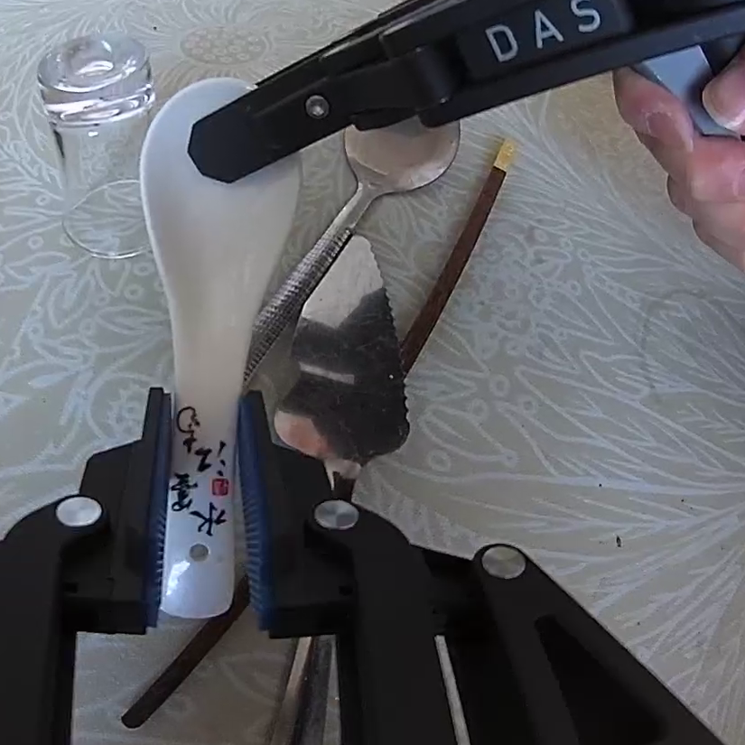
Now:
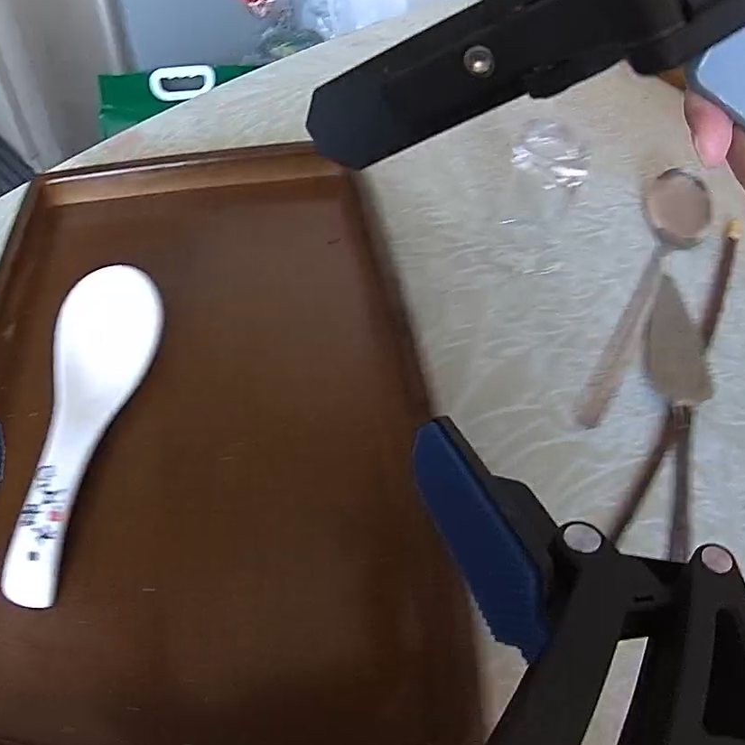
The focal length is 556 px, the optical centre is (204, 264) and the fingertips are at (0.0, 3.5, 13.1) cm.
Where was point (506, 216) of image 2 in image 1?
[114, 176]
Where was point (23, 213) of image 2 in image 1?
out of view
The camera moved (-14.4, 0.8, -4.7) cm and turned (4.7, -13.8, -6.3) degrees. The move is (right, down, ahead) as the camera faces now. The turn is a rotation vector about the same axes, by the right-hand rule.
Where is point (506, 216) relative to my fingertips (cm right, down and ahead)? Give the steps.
Match in image 1: (114, 176)
Lens distortion: too large to triangulate
Depth by eye ~ 26.5 cm
Right of the camera ~ 16.1 cm
Down from the camera ~ -2.6 cm
Offset = (right, down, depth) - fingertips = (16.1, -2.6, 26.5) - (0.0, 3.5, 13.1) = (16.1, -6.1, 13.4) cm
Between the fingers? no
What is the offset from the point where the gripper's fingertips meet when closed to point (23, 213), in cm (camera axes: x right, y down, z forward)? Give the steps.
Match in image 1: out of view, so can't triangulate
Depth by eye ~ 28.0 cm
Right of the camera ~ -9.5 cm
Down from the camera ~ -2.7 cm
Offset = (right, down, depth) - fingertips = (-9.5, -2.7, 28.0) - (0.0, 3.5, 13.1) = (-9.5, -6.2, 14.9) cm
Between the fingers? no
